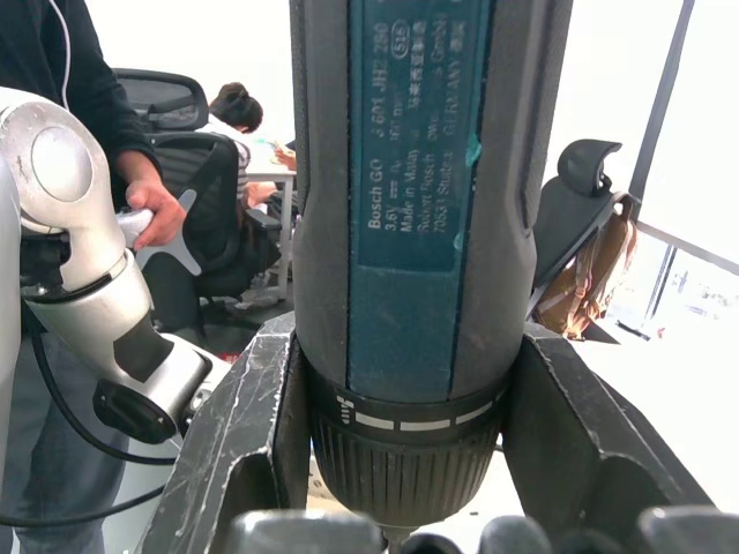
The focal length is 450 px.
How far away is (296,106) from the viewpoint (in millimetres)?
62

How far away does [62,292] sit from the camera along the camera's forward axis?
27.4cm

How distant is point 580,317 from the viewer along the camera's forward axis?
1.27m

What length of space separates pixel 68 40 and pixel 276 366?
2.290ft

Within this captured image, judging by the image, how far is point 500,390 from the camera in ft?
0.25

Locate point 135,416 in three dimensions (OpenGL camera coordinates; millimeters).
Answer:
(-163, -96, -312)

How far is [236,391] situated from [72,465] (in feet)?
2.83

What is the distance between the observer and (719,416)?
1.675 ft

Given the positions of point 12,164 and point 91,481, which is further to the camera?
point 91,481

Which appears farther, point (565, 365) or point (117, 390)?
point (117, 390)

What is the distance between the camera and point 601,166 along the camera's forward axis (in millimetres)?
1159

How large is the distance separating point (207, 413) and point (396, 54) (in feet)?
0.18

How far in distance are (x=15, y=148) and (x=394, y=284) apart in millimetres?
259

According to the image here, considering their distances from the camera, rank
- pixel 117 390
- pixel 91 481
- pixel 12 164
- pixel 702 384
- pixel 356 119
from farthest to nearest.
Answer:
pixel 91 481, pixel 702 384, pixel 117 390, pixel 12 164, pixel 356 119

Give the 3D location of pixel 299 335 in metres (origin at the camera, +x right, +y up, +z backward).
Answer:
(-0.012, -0.010, -0.074)

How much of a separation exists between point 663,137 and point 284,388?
4.410ft

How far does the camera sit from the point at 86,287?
0.28m

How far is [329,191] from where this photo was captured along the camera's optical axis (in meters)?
0.06

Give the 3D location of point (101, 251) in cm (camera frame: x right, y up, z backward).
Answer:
(-16.9, 1.6, -28.0)

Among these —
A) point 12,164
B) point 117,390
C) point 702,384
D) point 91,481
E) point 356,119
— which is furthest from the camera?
point 91,481

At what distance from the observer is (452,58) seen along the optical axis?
0.179 ft

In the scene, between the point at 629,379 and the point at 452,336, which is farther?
the point at 629,379

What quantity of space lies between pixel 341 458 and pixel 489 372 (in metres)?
0.03
